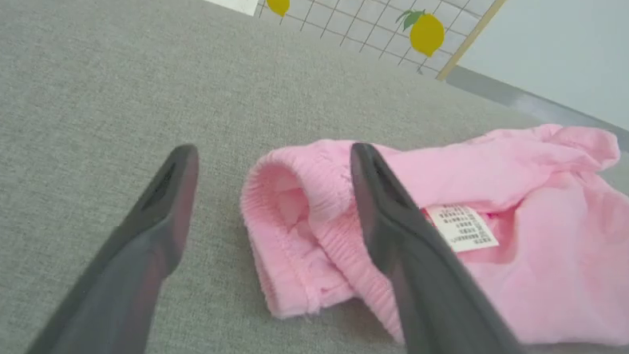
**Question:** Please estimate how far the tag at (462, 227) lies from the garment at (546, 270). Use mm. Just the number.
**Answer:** 54

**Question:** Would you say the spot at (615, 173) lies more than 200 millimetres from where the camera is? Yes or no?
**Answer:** Yes.

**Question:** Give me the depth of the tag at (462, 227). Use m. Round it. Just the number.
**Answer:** 0.19

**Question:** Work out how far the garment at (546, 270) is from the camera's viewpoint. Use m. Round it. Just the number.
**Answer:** 0.21

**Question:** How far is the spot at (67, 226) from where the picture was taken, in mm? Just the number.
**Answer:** 162

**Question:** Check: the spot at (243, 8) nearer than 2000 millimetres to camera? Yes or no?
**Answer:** Yes.

